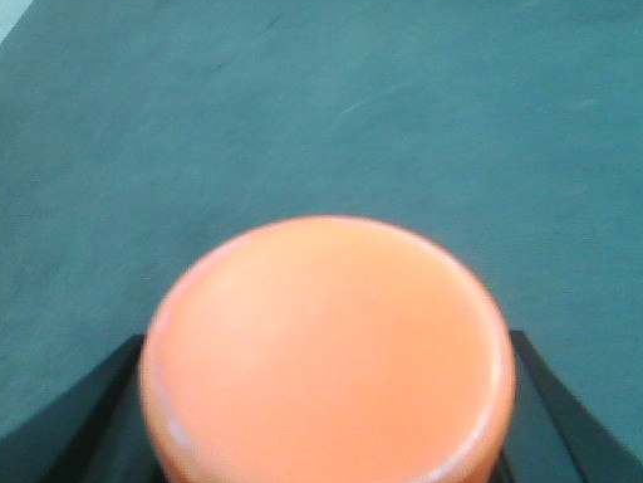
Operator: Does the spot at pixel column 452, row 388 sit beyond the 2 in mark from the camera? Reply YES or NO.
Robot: YES.
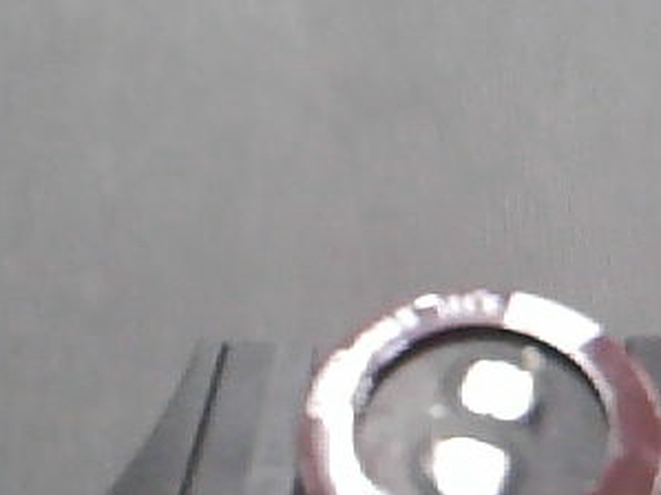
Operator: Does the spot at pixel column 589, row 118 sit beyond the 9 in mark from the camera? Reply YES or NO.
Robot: YES.
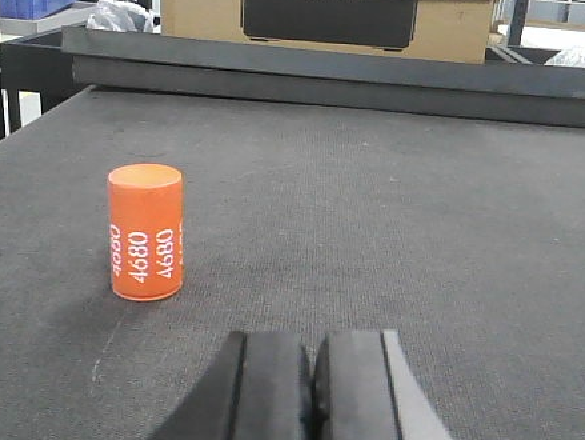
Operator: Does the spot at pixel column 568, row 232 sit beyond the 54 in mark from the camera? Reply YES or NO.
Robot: NO.
